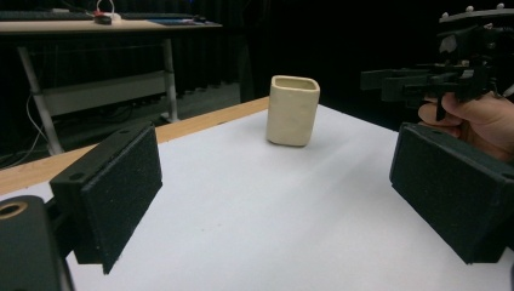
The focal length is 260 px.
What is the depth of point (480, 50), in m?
0.275
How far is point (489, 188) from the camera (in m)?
0.065
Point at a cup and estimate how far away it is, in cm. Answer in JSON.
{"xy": [292, 110], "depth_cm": 44.0}
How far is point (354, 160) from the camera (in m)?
0.452
